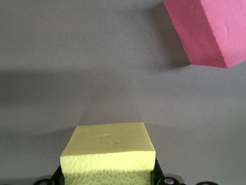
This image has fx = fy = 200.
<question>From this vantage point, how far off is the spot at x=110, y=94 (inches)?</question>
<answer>It's roughly 7.0 in from the lens.</answer>
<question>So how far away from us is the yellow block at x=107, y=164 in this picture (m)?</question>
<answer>0.124 m or so.</answer>
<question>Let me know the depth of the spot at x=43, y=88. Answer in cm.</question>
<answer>The spot at x=43, y=88 sits about 17.5 cm away.</answer>
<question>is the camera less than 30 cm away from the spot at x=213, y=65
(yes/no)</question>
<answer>yes</answer>
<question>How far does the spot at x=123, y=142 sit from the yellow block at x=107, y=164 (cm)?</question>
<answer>Estimated: 2.1 cm.</answer>
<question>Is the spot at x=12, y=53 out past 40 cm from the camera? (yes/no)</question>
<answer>no</answer>
